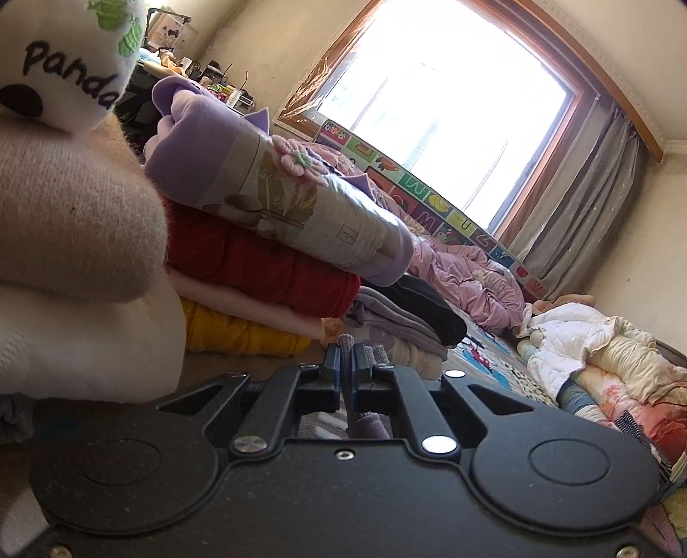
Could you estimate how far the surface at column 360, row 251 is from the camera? About 24.0 cm.
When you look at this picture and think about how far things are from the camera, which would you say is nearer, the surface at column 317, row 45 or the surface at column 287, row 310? The surface at column 287, row 310.
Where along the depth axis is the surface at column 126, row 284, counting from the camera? About 10.5 cm.
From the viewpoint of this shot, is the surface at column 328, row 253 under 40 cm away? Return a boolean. True
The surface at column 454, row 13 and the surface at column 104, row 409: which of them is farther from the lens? The surface at column 454, row 13.
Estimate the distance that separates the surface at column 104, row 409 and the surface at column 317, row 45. About 201.0 cm.
